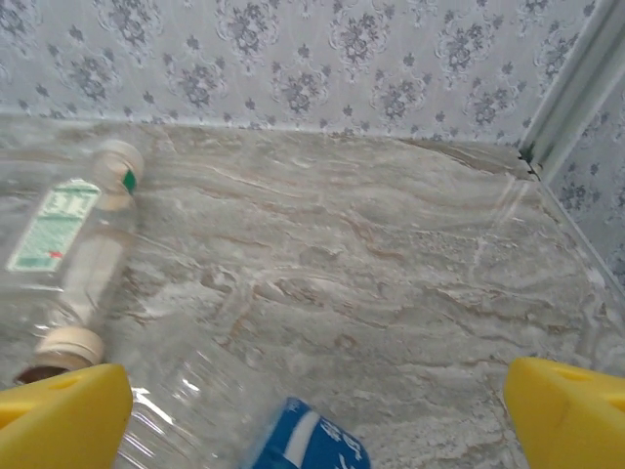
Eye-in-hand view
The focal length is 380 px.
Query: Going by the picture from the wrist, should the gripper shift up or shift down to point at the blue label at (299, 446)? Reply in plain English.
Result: In the wrist camera frame, the gripper points at the blue label at (299, 446) by going down.
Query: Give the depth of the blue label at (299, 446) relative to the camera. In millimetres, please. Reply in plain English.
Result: Along the camera's viewing axis, the blue label at (299, 446) is 156 mm out.
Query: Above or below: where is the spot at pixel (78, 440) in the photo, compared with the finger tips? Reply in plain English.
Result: In the photo, the spot at pixel (78, 440) is below the finger tips.
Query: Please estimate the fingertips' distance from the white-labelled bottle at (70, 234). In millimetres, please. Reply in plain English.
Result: Distance from the claw tips to the white-labelled bottle at (70, 234) is estimated at 203 mm.
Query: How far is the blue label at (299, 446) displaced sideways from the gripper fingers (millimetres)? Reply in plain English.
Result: The TCP must translate sideways to align with the blue label at (299, 446), by 7 mm to the left.
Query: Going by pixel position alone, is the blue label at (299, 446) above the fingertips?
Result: No.
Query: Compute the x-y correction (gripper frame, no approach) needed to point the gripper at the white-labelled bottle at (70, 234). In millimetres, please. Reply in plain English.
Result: Aligning the claw with the white-labelled bottle at (70, 234) in the tool frame takes 147 mm to the left and 25 mm down.
